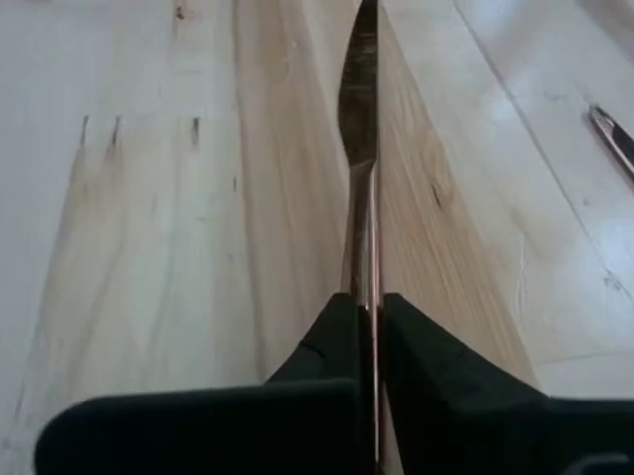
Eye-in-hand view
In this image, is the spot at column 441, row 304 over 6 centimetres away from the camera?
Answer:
yes
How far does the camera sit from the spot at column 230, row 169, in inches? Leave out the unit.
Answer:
4.9
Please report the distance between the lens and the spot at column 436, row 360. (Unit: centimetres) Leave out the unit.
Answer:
6.9
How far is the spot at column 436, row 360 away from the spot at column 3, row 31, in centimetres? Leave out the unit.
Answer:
16.3
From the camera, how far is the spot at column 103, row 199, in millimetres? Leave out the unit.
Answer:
114
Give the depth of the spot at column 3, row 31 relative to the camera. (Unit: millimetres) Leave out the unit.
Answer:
141
